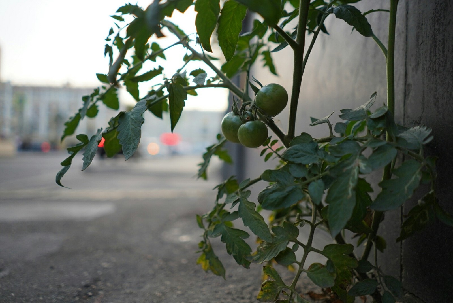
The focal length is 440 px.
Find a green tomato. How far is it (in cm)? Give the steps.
Position in the image: (271, 99)
Opposite edges: (258, 107), (286, 89)
Size in the image = sqrt((286 - 258)^2 + (107 - 89)^2) = 33 px
Physical size: about 3.6 cm
Distance = focal length * physical size / size in the image = 440 * 3.6 / 33 = 48.0 cm
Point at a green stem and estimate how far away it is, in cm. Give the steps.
Position in the image: (208, 63)
Opposite edges: (162, 21), (248, 99)
Size in the image = sqrt((248 - 162)^2 + (99 - 21)^2) = 116 px
Physical size: about 14.7 cm
Distance = focal length * physical size / size in the image = 440 * 14.7 / 116 = 55.8 cm
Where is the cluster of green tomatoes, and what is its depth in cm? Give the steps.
Position in the image: (248, 119)
Opposite edges: (230, 141), (284, 88)
Size in the image = sqrt((284 - 230)^2 + (141 - 88)^2) = 76 px
Physical size: about 8.3 cm
Distance = focal length * physical size / size in the image = 440 * 8.3 / 76 = 48.1 cm
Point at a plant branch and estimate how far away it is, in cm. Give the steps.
Position in the image: (286, 36)
Opposite edges: (273, 25), (296, 47)
Size in the image = sqrt((296 - 273)^2 + (47 - 25)^2) = 32 px
Physical size: about 3.5 cm
Distance = focal length * physical size / size in the image = 440 * 3.5 / 32 = 48.1 cm
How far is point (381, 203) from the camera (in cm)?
37.4
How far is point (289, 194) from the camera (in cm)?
40.6
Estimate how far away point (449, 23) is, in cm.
49.5
